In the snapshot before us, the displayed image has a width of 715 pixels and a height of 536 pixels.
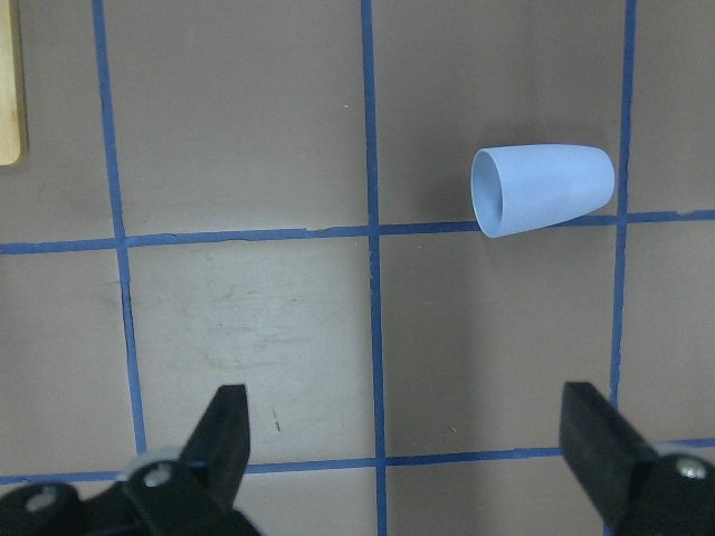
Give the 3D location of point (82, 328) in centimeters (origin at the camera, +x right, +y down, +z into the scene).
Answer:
(-26.9, 5.9, 49.3)

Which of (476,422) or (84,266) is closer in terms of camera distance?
(84,266)

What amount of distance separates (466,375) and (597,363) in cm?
13.0

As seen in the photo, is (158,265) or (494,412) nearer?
(158,265)

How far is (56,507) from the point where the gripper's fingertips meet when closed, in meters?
0.095

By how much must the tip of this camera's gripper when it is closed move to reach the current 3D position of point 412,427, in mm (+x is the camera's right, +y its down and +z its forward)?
(34, 121, 359)

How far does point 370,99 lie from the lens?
471mm

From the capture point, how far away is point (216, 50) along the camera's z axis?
1.512 ft

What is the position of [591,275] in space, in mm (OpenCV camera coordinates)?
(216, 9, 502)

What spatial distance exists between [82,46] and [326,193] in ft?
0.816

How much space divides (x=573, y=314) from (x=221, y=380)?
0.346m

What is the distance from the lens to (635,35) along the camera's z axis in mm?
470

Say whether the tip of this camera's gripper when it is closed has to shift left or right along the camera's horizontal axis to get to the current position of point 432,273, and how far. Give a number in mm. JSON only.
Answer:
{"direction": "right", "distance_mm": 51}

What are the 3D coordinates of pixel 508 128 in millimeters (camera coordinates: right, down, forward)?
(131, -126, 480)

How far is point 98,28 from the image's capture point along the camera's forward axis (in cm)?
45.5

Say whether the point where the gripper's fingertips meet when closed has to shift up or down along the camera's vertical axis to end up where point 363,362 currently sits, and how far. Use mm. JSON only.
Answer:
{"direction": "down", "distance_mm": 55}

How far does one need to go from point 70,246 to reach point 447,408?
38.8 cm

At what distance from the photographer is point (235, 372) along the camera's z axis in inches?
19.84

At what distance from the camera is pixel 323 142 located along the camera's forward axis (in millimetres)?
475

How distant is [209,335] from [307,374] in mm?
101

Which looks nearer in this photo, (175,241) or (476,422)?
(175,241)

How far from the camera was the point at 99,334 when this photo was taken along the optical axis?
0.494 metres

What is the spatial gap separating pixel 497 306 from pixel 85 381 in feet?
1.320

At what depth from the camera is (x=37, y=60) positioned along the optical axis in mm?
457

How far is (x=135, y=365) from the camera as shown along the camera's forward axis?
50.0 centimetres
